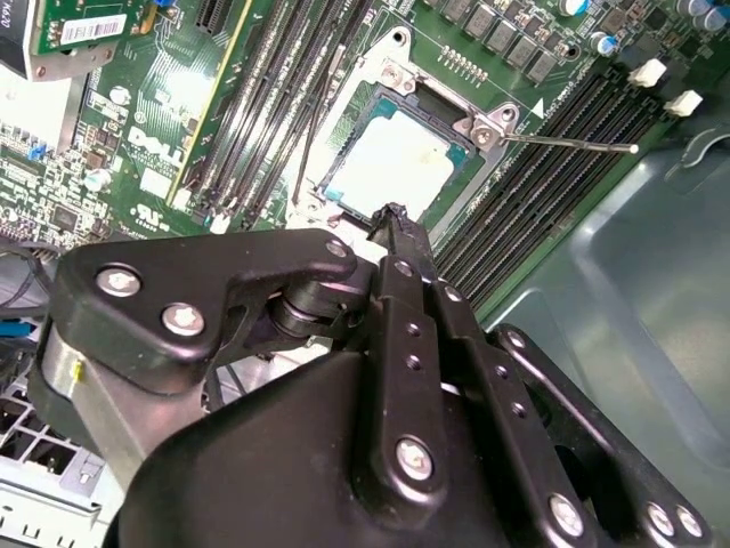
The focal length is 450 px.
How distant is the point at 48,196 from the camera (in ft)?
0.751

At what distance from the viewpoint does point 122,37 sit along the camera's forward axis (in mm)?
162

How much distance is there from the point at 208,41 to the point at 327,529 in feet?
0.627

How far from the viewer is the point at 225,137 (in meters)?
0.203

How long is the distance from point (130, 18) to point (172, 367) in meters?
0.150

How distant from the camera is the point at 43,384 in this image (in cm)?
7.8

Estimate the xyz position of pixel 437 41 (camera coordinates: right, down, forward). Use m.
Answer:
(0.030, -0.092, 0.181)

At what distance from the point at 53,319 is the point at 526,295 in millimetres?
210

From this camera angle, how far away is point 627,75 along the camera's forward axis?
0.175m

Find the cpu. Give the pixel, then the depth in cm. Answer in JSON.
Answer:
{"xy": [392, 160], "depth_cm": 20.1}

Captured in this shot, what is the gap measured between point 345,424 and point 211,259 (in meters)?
0.042

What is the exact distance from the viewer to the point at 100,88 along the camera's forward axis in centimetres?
19.9

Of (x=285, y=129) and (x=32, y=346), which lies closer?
(x=285, y=129)

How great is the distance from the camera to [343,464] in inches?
2.64

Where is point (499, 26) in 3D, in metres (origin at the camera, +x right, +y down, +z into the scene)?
(0.052, -0.093, 0.171)

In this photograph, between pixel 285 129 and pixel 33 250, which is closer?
pixel 285 129

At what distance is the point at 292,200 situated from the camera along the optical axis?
21.6 centimetres

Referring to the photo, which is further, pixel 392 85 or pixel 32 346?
pixel 32 346
